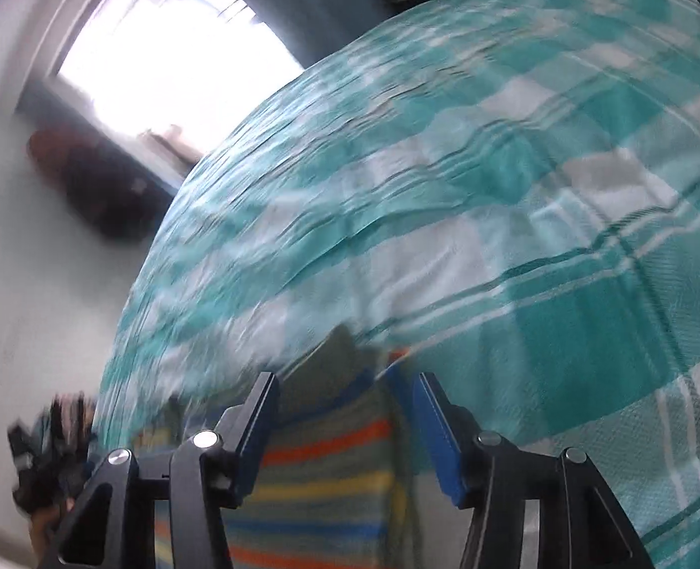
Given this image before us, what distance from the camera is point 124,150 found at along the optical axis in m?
1.852

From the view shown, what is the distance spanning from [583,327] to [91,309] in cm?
245.0

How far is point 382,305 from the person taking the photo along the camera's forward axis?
210 millimetres

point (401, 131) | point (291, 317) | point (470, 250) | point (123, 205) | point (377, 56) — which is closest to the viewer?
point (470, 250)

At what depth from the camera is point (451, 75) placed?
1.137 feet

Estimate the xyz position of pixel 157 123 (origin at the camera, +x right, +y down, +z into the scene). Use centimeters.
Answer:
(-184.6, -159.2, 226.0)

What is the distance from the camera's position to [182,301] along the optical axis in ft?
1.428

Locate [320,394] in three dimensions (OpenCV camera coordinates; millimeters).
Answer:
(-19, 70, 189)

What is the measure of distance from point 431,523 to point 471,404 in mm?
66

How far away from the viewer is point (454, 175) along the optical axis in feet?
0.813

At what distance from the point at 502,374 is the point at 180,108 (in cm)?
325.1

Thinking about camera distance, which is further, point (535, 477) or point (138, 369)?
point (138, 369)

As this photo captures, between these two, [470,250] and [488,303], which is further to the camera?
[470,250]

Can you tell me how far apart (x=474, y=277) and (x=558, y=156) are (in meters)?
0.133

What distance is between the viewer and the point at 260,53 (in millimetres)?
1875

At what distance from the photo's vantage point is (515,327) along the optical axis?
14.8 cm

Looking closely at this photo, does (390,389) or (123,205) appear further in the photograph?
(123,205)

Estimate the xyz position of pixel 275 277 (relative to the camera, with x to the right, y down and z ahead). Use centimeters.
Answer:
(-7.5, -0.7, 30.5)

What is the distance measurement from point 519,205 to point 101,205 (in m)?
2.458

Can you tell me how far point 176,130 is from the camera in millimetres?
2393

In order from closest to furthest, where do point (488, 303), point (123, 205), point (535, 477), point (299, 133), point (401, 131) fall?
point (535, 477), point (488, 303), point (401, 131), point (299, 133), point (123, 205)

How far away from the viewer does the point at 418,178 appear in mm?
271

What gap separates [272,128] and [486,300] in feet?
2.378
